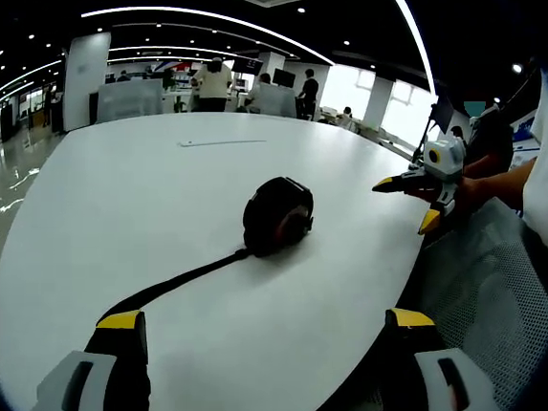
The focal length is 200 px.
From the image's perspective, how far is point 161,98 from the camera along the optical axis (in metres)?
1.03

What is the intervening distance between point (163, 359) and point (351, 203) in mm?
431

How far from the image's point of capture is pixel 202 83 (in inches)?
99.27

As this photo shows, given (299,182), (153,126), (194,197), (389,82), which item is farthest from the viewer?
(389,82)

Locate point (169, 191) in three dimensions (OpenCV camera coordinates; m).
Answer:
(-0.175, -0.025, 0.311)

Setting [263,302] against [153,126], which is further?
[153,126]

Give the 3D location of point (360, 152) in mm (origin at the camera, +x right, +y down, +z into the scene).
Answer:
(458, -287, 994)

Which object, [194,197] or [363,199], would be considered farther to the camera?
[363,199]

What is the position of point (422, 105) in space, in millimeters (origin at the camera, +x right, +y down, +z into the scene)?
(3856, -2671, 3786)

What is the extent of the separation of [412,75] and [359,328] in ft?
20.17

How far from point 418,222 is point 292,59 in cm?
768.2

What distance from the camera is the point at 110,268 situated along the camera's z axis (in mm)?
165

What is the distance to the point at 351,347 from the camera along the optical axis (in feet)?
0.52

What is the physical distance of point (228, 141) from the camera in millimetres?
596

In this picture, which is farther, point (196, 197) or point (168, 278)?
point (196, 197)

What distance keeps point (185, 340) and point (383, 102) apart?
242.05 inches

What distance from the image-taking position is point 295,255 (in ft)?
0.84

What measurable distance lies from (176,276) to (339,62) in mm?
7014

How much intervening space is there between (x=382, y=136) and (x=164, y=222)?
5.22m

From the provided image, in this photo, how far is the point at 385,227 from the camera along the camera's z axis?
1.225ft

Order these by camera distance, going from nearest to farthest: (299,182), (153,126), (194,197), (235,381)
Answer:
(235,381)
(194,197)
(299,182)
(153,126)

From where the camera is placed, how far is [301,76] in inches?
240.02

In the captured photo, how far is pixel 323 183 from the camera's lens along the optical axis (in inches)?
18.70
